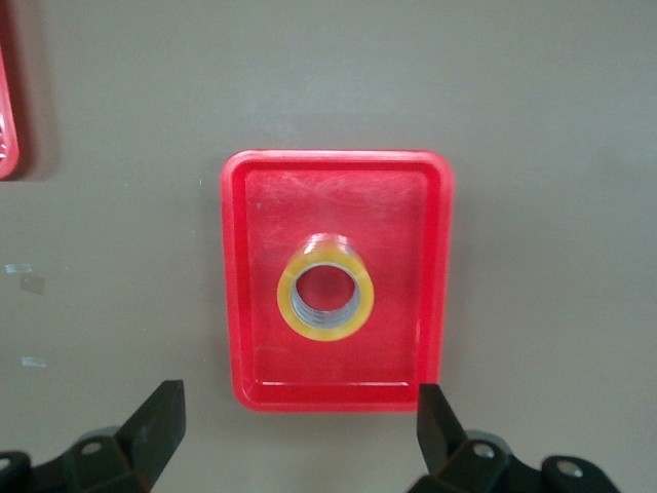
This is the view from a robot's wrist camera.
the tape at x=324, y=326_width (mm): 114
